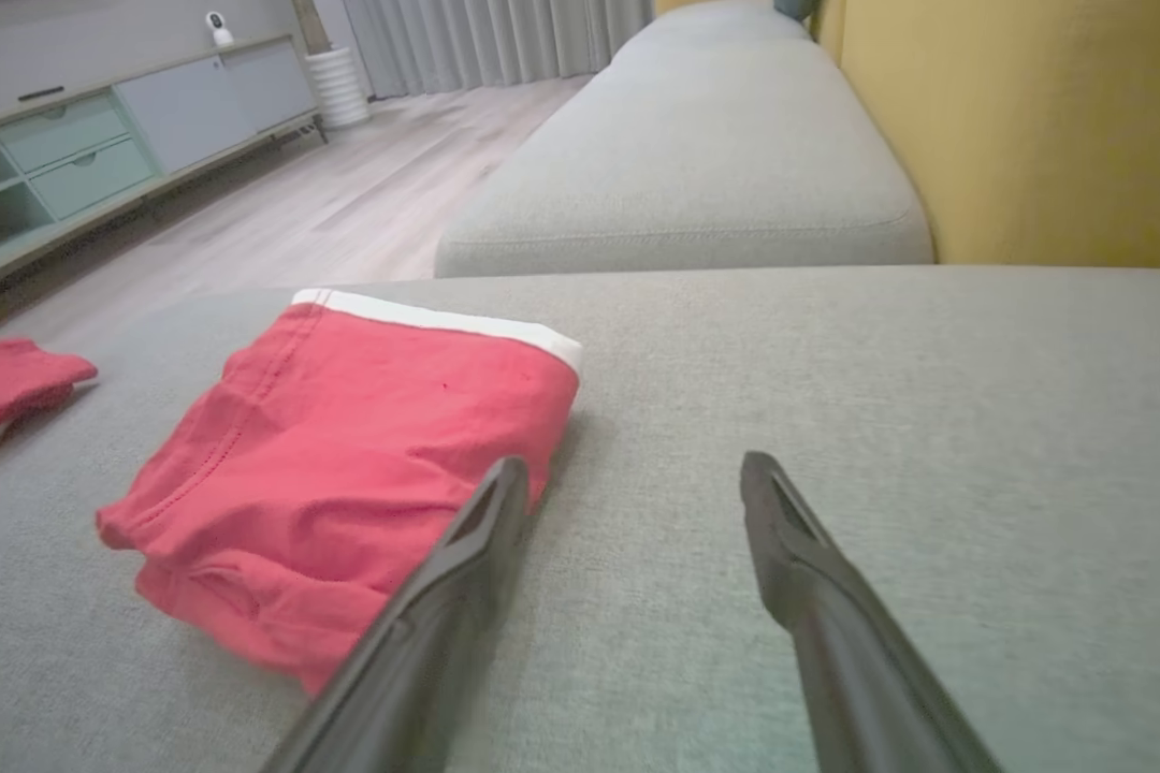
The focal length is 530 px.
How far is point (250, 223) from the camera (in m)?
1.880
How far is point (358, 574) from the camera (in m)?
0.167
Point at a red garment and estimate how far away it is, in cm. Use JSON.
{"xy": [304, 486], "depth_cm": 17.8}
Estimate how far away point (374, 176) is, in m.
2.115
